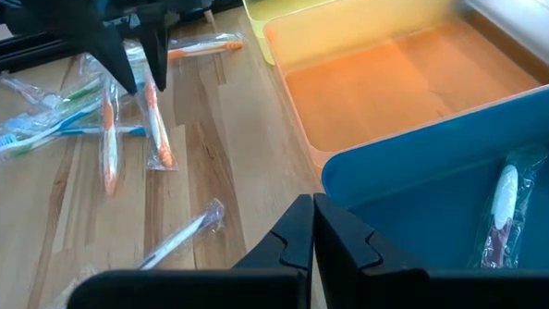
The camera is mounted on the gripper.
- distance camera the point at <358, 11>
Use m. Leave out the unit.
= 0.325
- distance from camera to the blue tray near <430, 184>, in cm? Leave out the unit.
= 24.2
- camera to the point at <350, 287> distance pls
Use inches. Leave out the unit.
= 2.5
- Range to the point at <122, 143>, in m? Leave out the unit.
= 0.340
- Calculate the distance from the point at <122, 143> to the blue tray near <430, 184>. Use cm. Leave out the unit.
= 31.5
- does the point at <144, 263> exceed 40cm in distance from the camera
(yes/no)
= No
